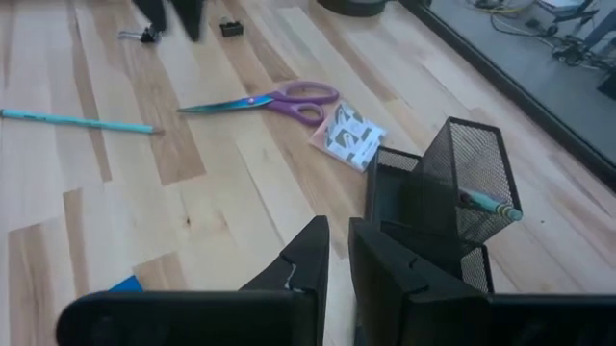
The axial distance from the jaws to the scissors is 32.5 centimeters.
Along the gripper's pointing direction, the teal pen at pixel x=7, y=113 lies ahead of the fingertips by 24.6 centimeters.
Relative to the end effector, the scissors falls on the left.
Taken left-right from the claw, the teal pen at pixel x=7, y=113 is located 34.3 centimeters left.
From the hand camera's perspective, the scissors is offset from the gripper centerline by 0.2 centimeters up.
